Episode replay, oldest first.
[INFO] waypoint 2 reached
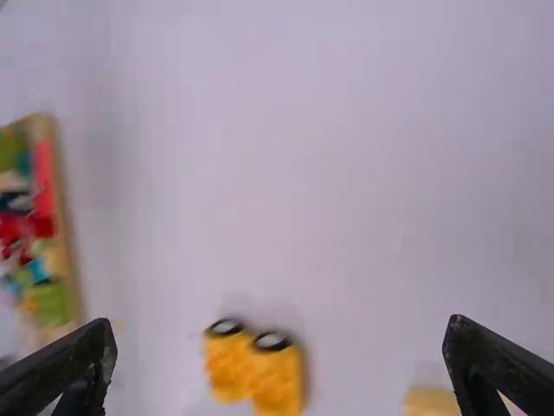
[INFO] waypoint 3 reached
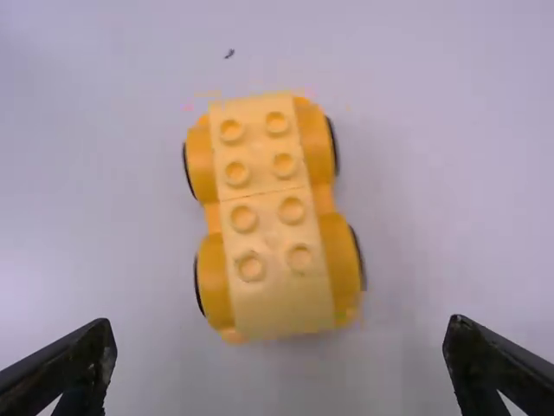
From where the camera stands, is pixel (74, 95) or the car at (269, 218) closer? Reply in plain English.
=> That's the car at (269, 218).
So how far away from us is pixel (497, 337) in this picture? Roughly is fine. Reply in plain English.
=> It's about 8 cm away.
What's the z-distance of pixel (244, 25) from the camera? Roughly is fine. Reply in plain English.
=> About 18 cm.
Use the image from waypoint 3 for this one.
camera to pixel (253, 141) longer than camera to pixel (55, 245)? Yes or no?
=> No.
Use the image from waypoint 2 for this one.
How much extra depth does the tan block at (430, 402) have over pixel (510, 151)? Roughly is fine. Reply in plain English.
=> It's 3 cm deeper.
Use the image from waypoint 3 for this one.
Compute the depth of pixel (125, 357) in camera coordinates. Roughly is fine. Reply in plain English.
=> Somewhere near 14 cm.
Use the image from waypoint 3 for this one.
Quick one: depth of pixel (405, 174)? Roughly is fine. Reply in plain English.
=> It's roughly 15 cm from the lens.
